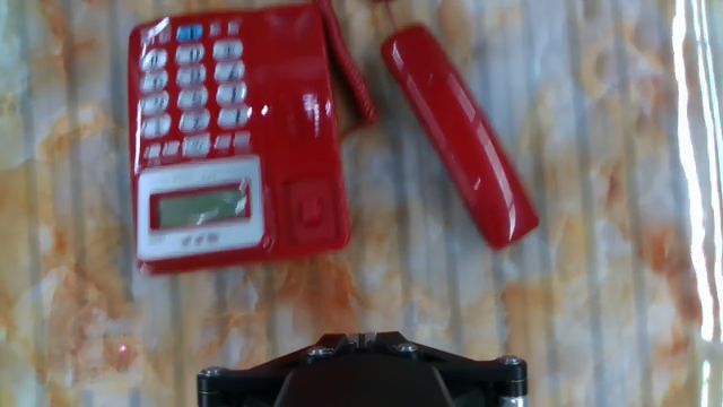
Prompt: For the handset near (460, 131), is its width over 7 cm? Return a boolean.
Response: false

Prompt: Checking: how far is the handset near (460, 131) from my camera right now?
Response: Depth: 40.5 cm.

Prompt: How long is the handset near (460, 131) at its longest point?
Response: That's around 19.4 cm.

